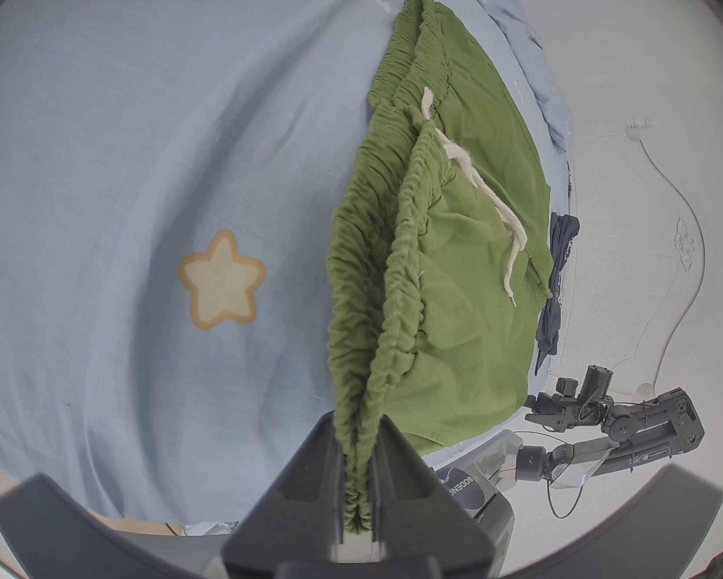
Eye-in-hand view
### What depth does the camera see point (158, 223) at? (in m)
~0.062 meters

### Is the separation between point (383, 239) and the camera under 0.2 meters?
yep

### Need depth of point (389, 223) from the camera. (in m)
~0.098 meters

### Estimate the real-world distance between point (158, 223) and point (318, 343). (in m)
~0.086 meters

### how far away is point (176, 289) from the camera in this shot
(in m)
~0.070 meters

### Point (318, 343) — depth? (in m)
~0.110 meters

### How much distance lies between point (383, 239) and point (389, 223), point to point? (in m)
~0.008 meters

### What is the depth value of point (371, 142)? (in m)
~0.096 meters

